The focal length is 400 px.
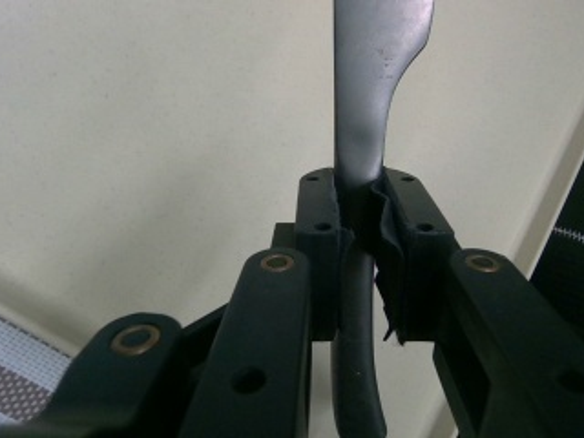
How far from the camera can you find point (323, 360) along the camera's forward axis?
6.80 inches

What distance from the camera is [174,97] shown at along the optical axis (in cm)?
15.9

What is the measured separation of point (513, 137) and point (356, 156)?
0.166 metres

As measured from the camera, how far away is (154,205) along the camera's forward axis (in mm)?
153

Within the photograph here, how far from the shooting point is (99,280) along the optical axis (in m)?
0.145

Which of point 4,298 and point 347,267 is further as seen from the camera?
point 4,298

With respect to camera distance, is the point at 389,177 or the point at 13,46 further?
the point at 13,46

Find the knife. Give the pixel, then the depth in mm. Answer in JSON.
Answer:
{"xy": [371, 83], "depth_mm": 91}

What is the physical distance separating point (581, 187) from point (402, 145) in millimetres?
130

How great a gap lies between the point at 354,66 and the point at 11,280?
127mm

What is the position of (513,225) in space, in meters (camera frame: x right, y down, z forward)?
(0.124, 0.004, 0.210)

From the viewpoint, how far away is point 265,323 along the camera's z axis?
0.203ft

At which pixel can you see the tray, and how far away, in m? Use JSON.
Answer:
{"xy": [126, 137], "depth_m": 0.152}

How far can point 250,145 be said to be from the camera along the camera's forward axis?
0.167m

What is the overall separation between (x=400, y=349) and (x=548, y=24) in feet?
0.732

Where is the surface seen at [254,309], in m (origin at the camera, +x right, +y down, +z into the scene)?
(-0.006, 0.015, 0.065)

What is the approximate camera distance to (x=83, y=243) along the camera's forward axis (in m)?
0.145

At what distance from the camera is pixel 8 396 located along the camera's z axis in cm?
13.6
